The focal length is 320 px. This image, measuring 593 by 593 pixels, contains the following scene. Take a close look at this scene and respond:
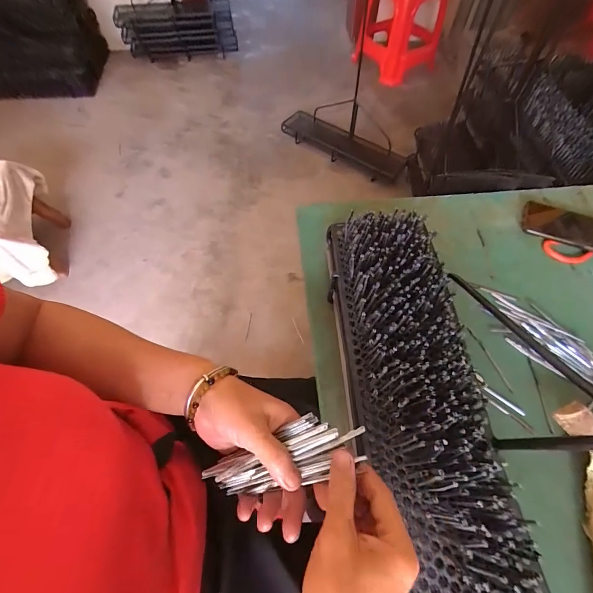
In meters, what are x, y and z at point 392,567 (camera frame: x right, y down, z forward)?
(0.062, 0.175, 0.211)

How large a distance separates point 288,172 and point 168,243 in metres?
0.679

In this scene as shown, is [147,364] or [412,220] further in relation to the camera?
[412,220]

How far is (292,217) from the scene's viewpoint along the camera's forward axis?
51.24 inches

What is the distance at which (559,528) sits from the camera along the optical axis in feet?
1.261

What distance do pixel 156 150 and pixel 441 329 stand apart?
1.659 m

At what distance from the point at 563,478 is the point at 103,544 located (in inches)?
19.63

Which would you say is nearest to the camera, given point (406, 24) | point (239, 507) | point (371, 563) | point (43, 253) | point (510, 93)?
point (371, 563)

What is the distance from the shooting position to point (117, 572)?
0.786ft

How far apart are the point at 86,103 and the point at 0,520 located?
7.175 ft

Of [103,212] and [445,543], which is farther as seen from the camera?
[103,212]

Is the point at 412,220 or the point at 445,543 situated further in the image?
the point at 412,220

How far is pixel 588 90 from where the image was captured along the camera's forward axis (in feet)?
3.113

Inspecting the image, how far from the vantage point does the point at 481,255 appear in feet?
1.839

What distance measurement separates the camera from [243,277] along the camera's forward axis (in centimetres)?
127.0

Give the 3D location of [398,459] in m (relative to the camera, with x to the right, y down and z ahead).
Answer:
(0.105, 0.165, 0.327)

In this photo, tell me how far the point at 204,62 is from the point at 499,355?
216.8 cm

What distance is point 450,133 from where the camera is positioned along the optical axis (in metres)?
1.212

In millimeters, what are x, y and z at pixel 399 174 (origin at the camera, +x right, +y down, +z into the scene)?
(481, -571, 1436)

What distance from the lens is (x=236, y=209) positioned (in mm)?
1393

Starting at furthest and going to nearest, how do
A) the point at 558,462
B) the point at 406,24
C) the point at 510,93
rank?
the point at 406,24, the point at 510,93, the point at 558,462

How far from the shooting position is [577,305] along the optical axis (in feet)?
1.684

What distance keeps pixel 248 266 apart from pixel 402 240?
0.952 meters
